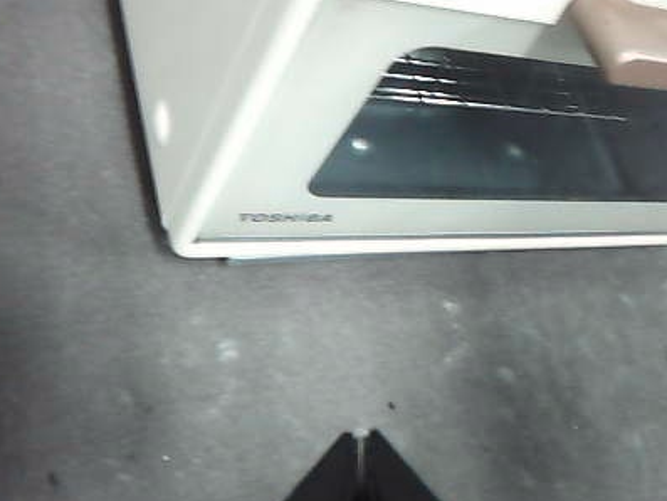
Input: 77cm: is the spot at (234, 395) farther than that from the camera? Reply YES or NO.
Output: NO
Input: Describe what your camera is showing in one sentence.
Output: A pale Toshiba toaster oven with a dark glass window and a brownish handle sits on a scuffed grey surface, with the dark tips of the gripper at the bottom of the view.
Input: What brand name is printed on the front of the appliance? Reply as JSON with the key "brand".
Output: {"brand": "TOSHIBA"}
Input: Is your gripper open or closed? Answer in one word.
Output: Closed
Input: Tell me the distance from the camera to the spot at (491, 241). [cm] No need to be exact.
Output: ~39cm
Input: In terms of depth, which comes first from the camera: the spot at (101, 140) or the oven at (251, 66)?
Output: the oven at (251, 66)
